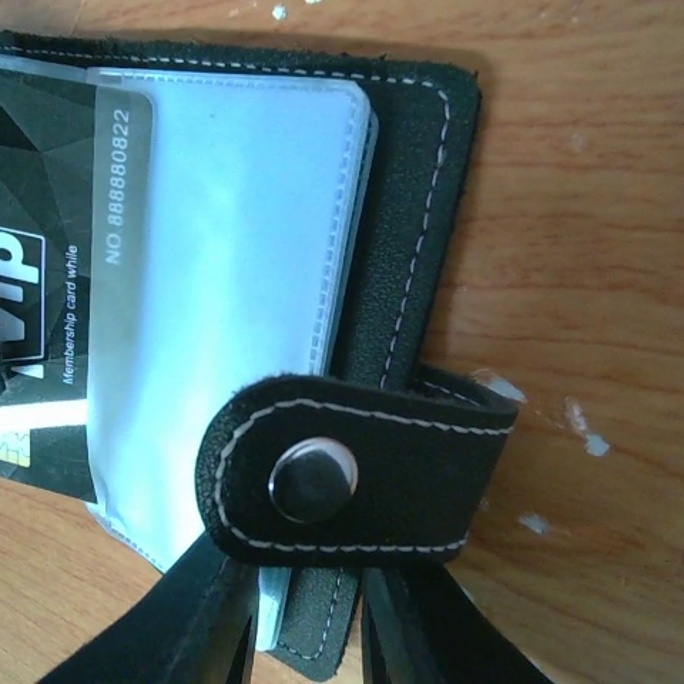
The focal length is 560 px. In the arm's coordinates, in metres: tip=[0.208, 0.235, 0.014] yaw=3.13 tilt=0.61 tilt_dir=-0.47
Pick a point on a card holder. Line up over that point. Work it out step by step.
Card holder: at (426, 103)
Where the gripper would land: (337, 512)
Gap right in the image ≈ 0.016 m
Gap up in the image ≈ 0.066 m
Image right, in the arm's axes = (cos(yaw), sin(yaw)) = (cos(3.13), sin(3.13)) = (-1.000, 0.012)
Image up, in the arm's axes = (-sin(yaw), cos(yaw)) = (-0.012, -1.000)
Move = gap right × image right + gap up × image up = 0.016 × (-1.000, 0.012) + 0.066 × (-0.012, -1.000) = (-0.017, -0.066) m
New position = tip + move = (0.208, 0.235) + (-0.017, -0.066) = (0.191, 0.169) m
Length of the move = √((-0.017)² + (-0.066)²) = 0.068 m
Already lined up (within 0.02 m)? 0.068 ≥ 0.02, so no
